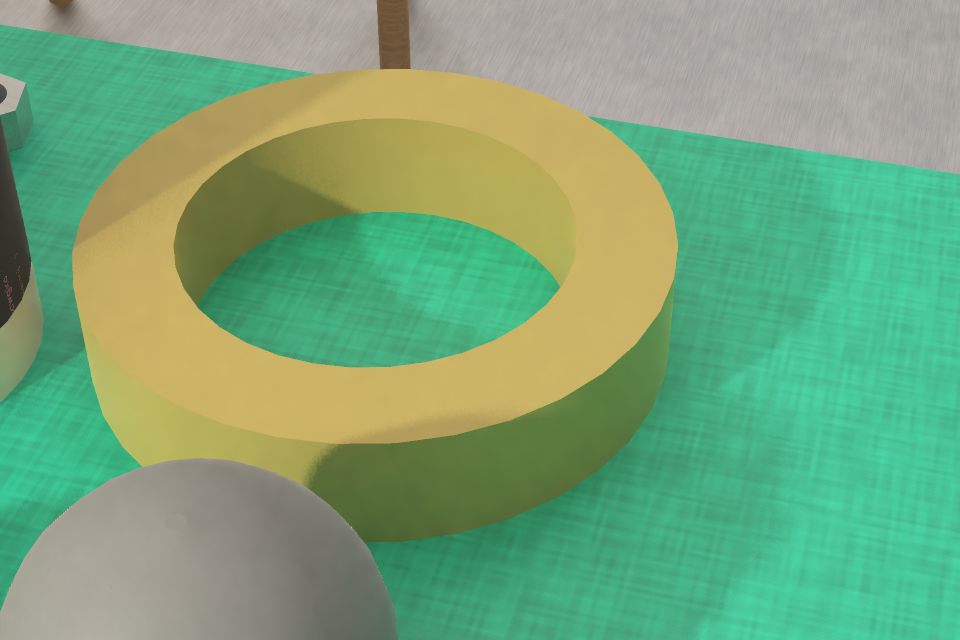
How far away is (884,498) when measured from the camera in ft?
1.019

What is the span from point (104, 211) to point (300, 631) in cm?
13.4

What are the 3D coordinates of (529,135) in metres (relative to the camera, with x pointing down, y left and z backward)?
(-0.037, -0.010, -0.354)

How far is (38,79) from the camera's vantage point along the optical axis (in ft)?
1.360

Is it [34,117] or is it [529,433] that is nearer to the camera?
[529,433]

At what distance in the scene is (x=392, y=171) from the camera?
0.368 meters

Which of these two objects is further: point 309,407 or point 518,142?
point 518,142

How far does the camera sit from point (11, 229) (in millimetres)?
322

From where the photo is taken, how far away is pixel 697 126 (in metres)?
1.765

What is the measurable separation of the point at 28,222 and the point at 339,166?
6.8 cm

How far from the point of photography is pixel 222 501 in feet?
0.768

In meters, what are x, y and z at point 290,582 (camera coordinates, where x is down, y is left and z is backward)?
(0.034, 0.025, -0.229)

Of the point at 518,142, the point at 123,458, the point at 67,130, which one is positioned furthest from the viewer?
the point at 67,130

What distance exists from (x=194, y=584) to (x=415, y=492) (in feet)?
0.250

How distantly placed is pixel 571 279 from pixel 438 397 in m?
0.039

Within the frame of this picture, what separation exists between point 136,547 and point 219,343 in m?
0.083

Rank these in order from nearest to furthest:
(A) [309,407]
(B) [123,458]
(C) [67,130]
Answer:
(A) [309,407], (B) [123,458], (C) [67,130]

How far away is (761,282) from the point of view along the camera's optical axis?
0.356 m

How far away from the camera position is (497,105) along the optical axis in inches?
14.27

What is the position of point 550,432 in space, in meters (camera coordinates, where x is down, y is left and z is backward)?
(0.019, -0.012, -0.299)

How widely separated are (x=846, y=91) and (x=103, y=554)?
1663 mm

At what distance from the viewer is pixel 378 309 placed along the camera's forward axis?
1.149ft

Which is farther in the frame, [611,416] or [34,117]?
[34,117]
